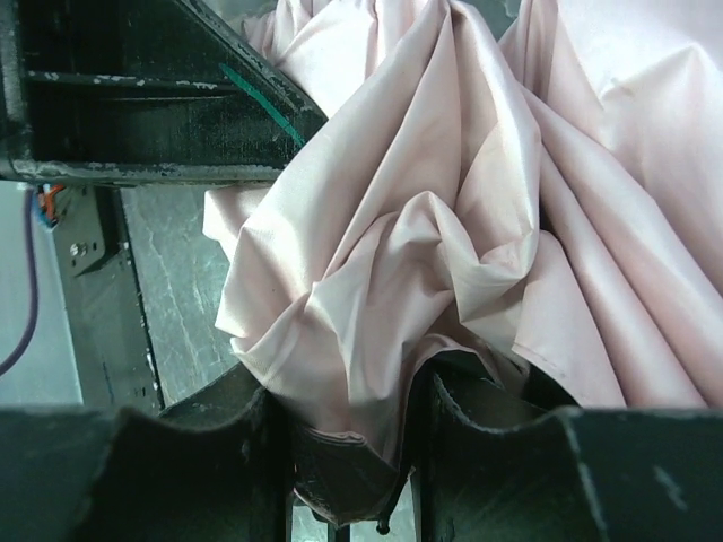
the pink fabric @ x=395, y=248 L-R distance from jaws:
Right 9 mm
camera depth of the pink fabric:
87 mm
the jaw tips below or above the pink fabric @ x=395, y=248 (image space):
Below
